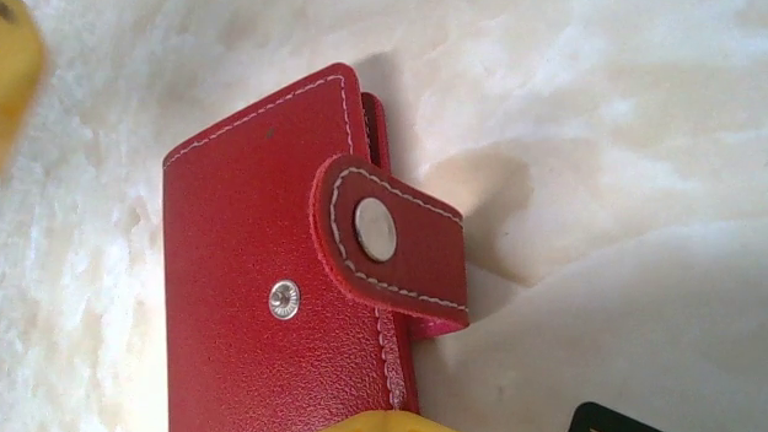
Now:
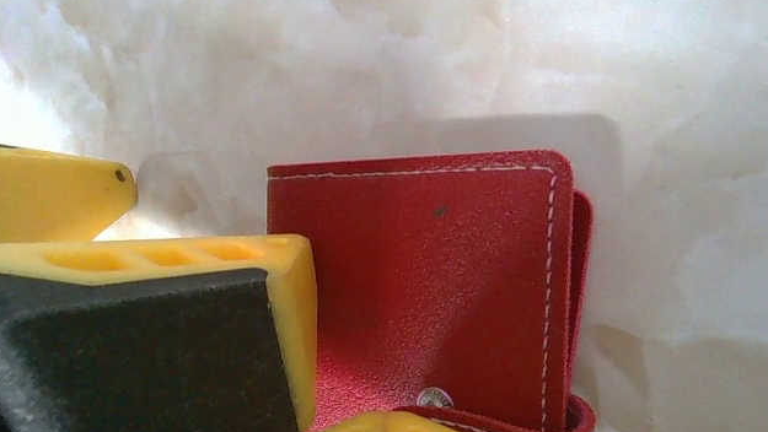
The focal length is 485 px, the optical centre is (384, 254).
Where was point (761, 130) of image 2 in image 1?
[445, 16]
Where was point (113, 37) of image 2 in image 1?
[107, 120]
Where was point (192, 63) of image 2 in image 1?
[148, 116]
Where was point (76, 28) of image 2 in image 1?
[87, 124]
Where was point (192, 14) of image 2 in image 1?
[152, 85]
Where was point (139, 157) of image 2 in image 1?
[110, 197]
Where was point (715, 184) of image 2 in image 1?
[429, 58]
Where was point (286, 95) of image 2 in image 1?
[199, 112]
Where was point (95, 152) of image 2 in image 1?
[83, 207]
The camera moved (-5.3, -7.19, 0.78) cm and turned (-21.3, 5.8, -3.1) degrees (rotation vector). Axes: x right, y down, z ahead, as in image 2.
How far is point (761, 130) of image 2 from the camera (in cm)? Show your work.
Same point in image 1: (445, 16)
Lens distortion: small
Without the rotation = (445, 16) rotated by (21.3, -5.8, 3.1) degrees = (429, -265)
Shift in y = -265 - 130 = -395 px
Pixels from centre = -265 - 254 = -519 px
Depth = (focal length * move down - pixels from centre * move ahead) / shift = (485 * (-7.19) - (-519) * 0.78) / (-395) = (-3487.15 - (-404.82)) / (-395) = -3082.33 / (-395) = 7.8 cm
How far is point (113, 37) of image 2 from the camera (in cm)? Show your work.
Same point in image 1: (107, 120)
Lens distortion: small
Without the rotation = (107, 120) rotated by (21.3, -5.8, 3.1) degrees = (-19, -153)
Shift in y = -153 - 37 = -190 px
Pixels from centre = -153 - 254 = -407 px
Depth = (focal length * move down - pixels from centre * move ahead) / shift = (485 * (-7.19) - (-407) * 0.78) / (-190) = (-3487.15 - (-317.46)) / (-190) = -3169.69 / (-190) = 16.7 cm
